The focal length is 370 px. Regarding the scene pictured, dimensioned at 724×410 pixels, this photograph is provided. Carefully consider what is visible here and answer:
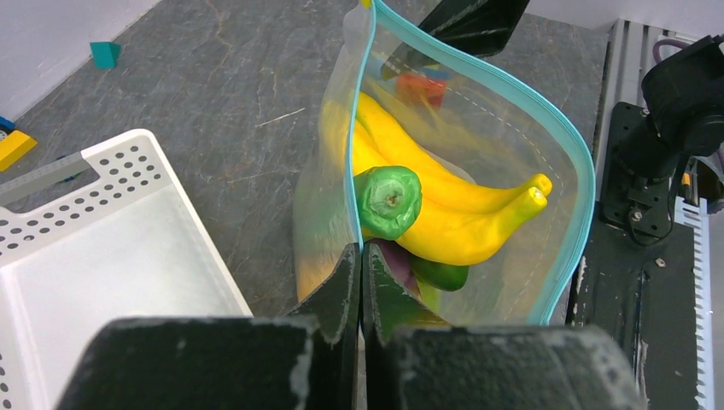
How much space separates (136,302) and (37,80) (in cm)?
37.6

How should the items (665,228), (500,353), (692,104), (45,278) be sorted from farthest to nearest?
1. (665,228)
2. (45,278)
3. (692,104)
4. (500,353)

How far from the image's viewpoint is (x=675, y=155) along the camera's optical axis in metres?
0.390

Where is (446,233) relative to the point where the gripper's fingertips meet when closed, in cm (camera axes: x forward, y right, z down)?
(6.2, 4.7, -0.3)

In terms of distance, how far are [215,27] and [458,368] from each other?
2.181 ft

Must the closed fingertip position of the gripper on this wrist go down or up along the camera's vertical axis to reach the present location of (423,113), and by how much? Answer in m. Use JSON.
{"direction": "up", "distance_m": 0.078}

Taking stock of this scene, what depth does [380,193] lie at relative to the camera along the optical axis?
6.28 inches

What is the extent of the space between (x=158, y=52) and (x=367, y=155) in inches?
19.36

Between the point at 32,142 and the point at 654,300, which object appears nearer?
the point at 654,300

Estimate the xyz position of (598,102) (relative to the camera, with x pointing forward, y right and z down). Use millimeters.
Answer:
(512, 322, -145)

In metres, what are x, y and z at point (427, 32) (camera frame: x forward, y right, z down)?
(0.208, 0.034, -0.098)

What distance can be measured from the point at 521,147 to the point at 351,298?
161 millimetres

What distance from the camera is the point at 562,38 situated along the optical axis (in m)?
0.579

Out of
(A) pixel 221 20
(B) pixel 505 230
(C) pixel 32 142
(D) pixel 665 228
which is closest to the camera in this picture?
(B) pixel 505 230

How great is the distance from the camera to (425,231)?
21.6 centimetres

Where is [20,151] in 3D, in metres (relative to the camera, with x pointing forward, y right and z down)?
(0.443, -0.421, -0.066)

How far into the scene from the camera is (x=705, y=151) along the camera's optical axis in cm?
36.0

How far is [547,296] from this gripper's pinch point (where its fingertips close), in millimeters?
109

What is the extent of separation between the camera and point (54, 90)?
501mm

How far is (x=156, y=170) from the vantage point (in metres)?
0.400

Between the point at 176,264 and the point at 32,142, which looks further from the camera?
the point at 32,142

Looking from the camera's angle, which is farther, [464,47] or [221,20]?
[221,20]

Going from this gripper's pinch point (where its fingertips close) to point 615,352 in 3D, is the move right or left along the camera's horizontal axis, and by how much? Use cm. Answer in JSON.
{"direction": "right", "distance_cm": 2.4}

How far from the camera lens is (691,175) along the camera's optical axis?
0.453 meters

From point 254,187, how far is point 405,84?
0.860 feet

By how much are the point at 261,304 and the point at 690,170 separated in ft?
1.754

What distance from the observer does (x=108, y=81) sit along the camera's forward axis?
513mm
